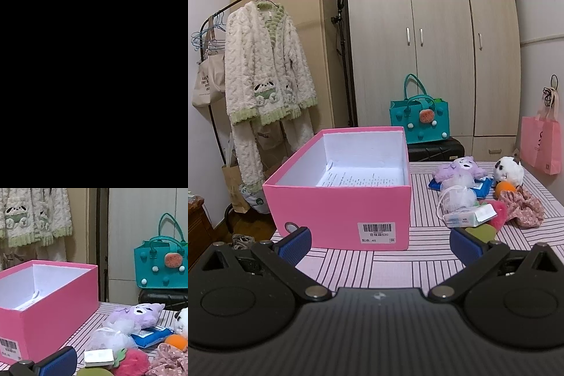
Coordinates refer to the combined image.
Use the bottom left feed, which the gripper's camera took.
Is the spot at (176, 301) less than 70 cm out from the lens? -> no
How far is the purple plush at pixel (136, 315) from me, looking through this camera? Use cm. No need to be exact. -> 44
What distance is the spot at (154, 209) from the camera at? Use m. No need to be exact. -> 1.14
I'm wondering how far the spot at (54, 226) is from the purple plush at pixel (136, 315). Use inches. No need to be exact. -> 38
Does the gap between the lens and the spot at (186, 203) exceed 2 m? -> no
